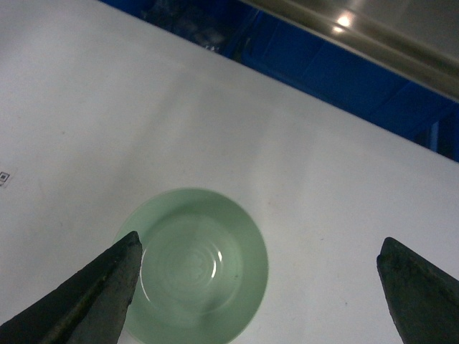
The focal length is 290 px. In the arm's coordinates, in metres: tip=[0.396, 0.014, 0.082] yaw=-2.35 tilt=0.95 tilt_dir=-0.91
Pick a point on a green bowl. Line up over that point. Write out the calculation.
Green bowl: pixel (194, 261)
Spot straight below the gripper: (213, 280)
Error right in the picture ≈ -0.017 m
Error up in the picture ≈ 0.014 m
Picture right, in the arm's axes = (cos(yaw), sin(yaw)) = (cos(-2.35), sin(-2.35)) = (-0.703, -0.711)
Picture up, in the arm's axes = (-sin(yaw), cos(yaw)) = (0.711, -0.703)
Move = error right · picture right + error up · picture up = -0.017 · (-0.703, -0.711) + 0.014 · (0.711, -0.703) = (0.022, 0.002) m
Goal = tip + move = (0.396, 0.014) + (0.022, 0.002) = (0.418, 0.016) m
Distance to move = √(0.022² + 0.002²) = 0.022 m
Already lined up (within 0.02 m)? 0.022 ≥ 0.02, so no
